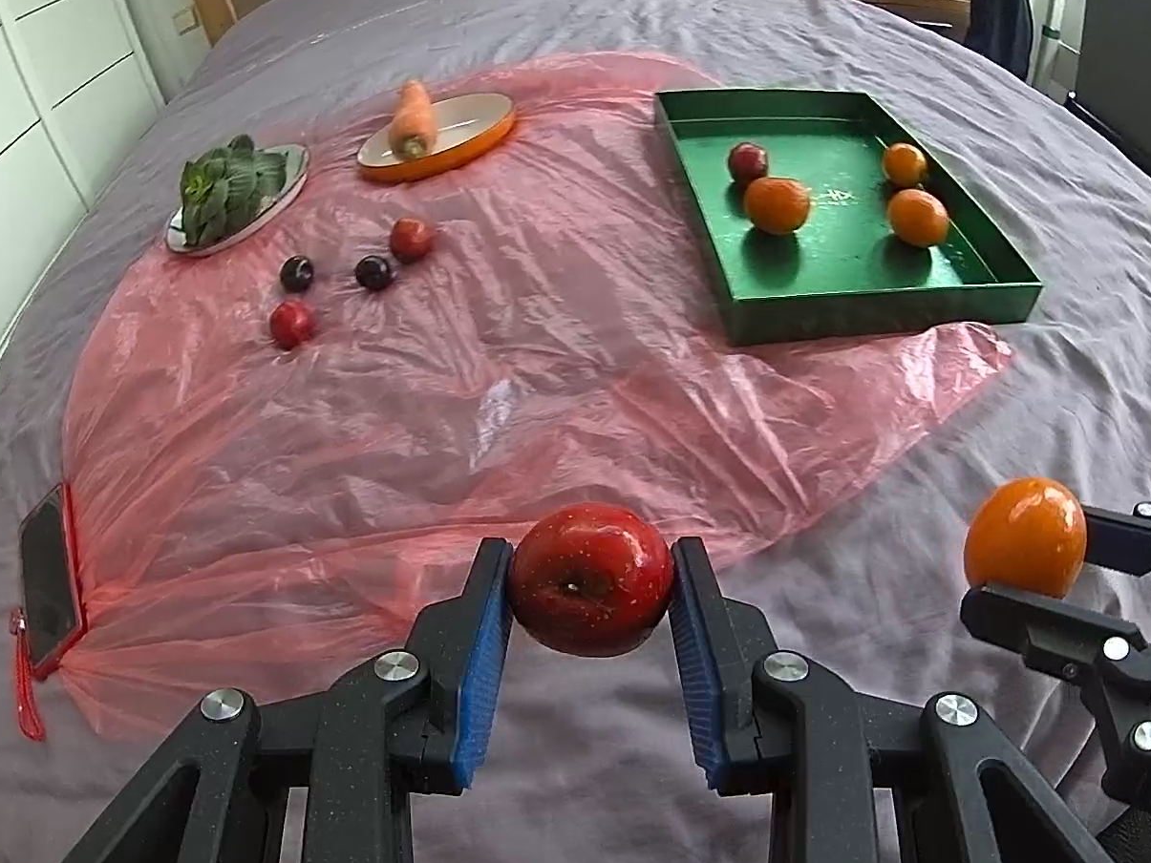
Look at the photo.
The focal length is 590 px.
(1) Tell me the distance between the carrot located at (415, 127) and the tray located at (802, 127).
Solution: About 14.5 inches
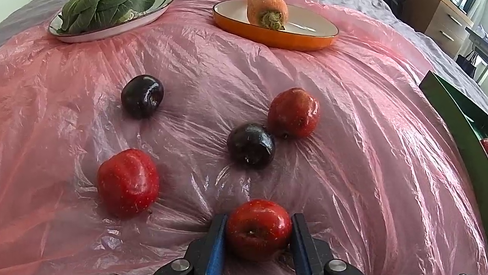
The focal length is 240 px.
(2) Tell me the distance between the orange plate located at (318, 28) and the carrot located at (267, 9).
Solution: About 4.0 inches
